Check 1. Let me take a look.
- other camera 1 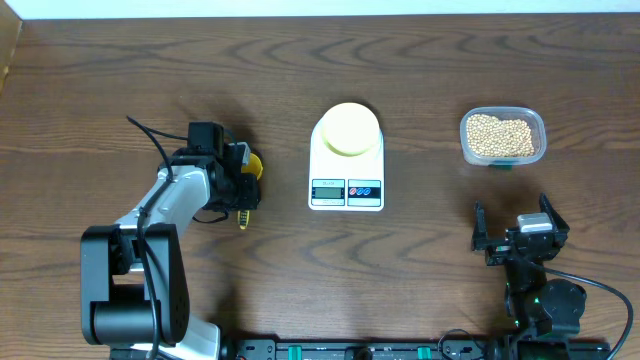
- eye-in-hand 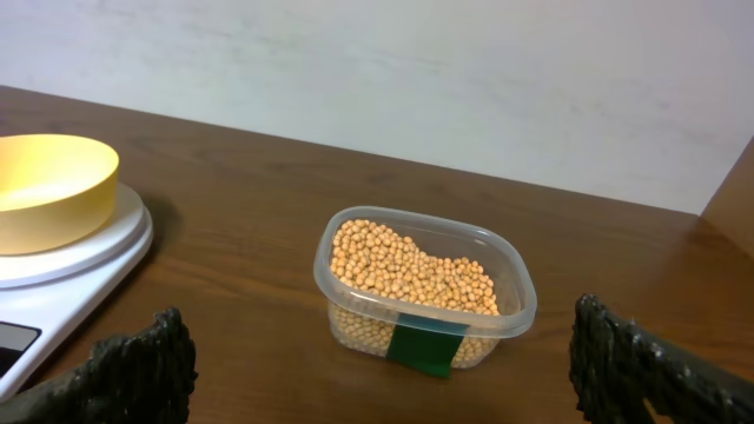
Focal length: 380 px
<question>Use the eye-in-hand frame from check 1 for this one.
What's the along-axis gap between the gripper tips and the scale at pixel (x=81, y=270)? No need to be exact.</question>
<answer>roughly 16 centimetres</answer>
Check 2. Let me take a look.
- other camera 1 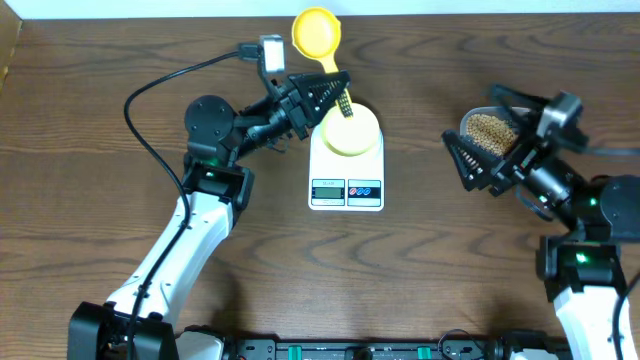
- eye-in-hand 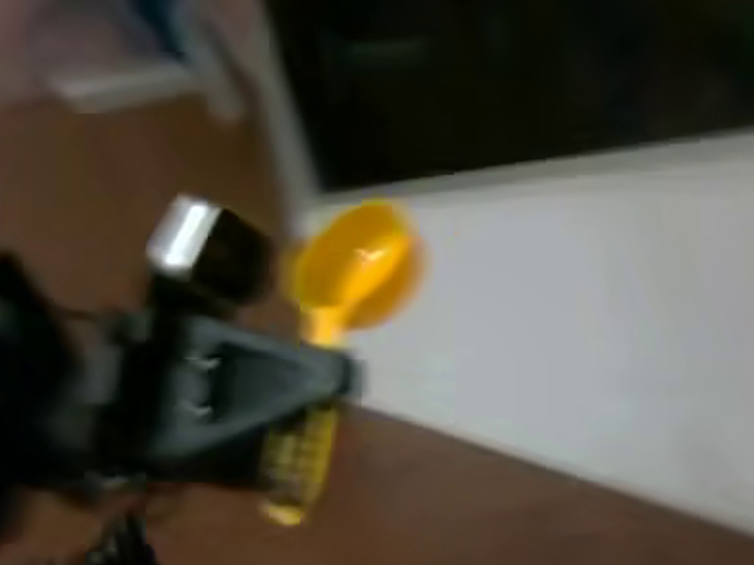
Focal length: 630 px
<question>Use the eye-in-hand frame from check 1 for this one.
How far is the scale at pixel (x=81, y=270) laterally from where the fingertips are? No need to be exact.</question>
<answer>left by 21 centimetres</answer>
